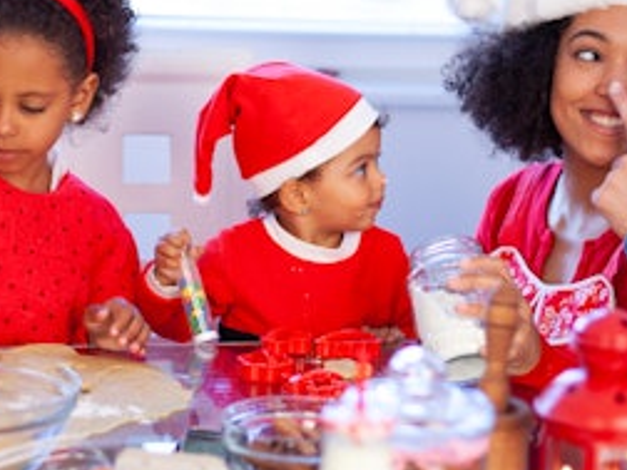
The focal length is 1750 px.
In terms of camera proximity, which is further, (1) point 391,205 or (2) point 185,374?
(1) point 391,205

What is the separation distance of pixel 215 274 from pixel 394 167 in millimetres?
920

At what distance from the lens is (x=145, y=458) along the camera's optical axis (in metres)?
1.49

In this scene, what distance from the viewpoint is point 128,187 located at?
273 cm

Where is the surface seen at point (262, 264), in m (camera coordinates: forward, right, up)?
(2.44, -0.07, -0.04)

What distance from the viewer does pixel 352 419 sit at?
1208 millimetres

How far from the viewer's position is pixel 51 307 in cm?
238

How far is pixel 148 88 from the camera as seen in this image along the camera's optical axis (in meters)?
2.73

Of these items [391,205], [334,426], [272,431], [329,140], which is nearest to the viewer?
[334,426]

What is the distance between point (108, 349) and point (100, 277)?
276 millimetres

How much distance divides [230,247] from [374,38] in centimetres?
101

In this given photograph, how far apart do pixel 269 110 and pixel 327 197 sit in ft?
0.47

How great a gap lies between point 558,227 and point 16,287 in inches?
29.4

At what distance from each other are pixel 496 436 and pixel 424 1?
6.96 feet

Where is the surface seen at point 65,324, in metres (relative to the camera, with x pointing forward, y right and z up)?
(2.39, -0.34, -0.12)

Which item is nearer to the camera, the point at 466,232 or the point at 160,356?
the point at 160,356

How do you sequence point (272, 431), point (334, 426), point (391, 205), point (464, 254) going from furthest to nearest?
point (391, 205) > point (464, 254) > point (272, 431) > point (334, 426)

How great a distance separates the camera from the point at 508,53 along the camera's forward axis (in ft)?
8.32

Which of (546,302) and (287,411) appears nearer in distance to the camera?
(287,411)

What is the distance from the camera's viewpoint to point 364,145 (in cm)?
244

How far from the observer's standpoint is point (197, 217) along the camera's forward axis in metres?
2.77

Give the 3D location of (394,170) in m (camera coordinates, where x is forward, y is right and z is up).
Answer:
(3.31, 0.15, 0.12)

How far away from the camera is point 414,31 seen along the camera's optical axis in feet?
11.1
